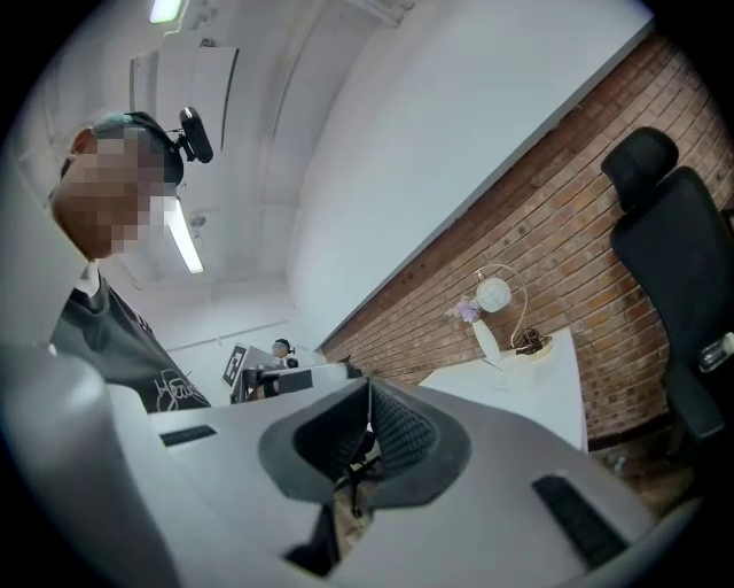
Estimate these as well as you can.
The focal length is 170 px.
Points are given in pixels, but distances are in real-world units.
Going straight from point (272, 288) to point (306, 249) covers 1.63 meters.
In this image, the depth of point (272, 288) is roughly 3.21 meters.
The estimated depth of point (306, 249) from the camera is 2.13 meters.
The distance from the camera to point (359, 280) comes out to 1.34 meters.
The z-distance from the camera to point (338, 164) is 1.26 meters.
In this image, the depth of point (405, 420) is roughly 0.07 meters.
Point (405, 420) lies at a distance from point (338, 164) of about 1.68 meters.
